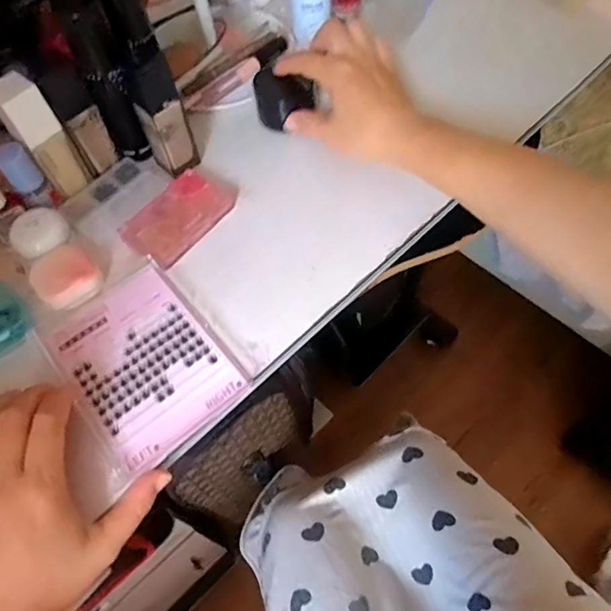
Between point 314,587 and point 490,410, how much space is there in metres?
0.799

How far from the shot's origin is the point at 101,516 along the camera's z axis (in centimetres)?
31.0

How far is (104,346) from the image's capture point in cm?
38.0

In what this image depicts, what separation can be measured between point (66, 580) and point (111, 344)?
0.518 feet

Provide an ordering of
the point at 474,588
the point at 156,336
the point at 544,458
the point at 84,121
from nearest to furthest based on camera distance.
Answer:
the point at 156,336, the point at 84,121, the point at 474,588, the point at 544,458

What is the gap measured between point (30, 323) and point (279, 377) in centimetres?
33.3

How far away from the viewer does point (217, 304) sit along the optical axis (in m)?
0.399

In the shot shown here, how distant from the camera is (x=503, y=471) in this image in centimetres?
118.2

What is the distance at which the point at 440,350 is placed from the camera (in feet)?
4.016

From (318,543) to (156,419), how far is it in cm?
29.8

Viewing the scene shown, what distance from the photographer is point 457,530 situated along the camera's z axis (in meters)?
0.557

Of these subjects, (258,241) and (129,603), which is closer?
(258,241)

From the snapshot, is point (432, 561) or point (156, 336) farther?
point (432, 561)

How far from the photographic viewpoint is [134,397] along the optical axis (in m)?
0.358

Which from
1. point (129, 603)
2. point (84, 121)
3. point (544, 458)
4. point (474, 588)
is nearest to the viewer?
point (84, 121)

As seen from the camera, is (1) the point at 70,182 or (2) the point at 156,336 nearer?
(2) the point at 156,336

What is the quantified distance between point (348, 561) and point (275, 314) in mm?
322

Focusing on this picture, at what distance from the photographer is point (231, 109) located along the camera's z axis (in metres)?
0.507

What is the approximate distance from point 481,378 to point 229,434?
78.9 cm

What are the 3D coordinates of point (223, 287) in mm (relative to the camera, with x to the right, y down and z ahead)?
(-65, -15, 406)

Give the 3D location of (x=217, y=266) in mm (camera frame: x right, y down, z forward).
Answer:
(-71, -31, 413)

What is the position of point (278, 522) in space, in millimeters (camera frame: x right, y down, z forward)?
(-30, 250, 583)

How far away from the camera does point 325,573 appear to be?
53.2 centimetres
